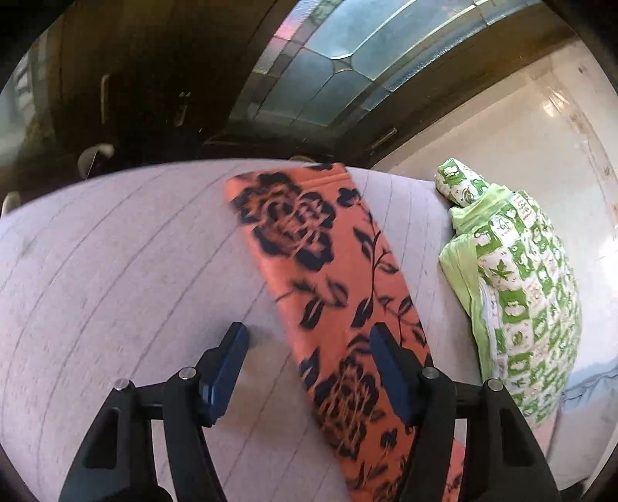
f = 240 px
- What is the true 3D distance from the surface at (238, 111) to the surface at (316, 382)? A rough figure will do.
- 51 cm
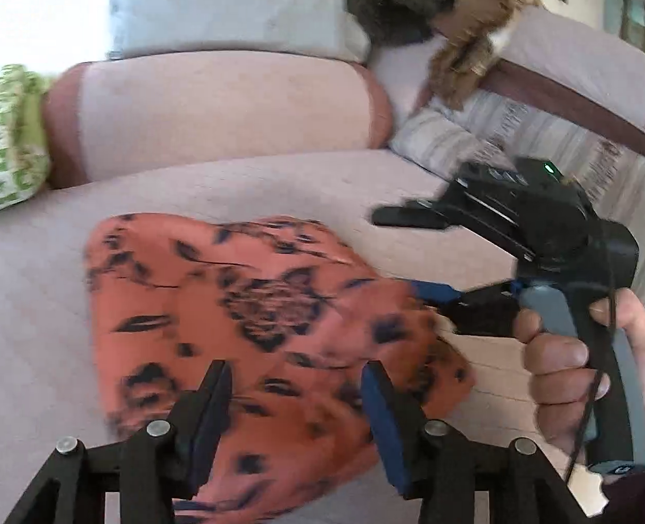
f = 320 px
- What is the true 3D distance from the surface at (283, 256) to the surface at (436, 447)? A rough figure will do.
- 20 cm
